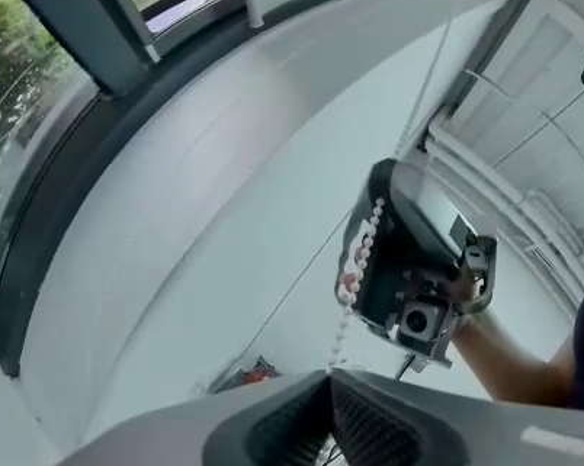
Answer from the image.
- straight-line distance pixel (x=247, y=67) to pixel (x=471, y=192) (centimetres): 218.9
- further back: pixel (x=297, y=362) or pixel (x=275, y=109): pixel (x=297, y=362)
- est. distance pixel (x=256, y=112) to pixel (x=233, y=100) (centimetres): 4.8
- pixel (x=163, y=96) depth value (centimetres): 31.1
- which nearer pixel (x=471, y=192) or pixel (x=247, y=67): pixel (x=247, y=67)
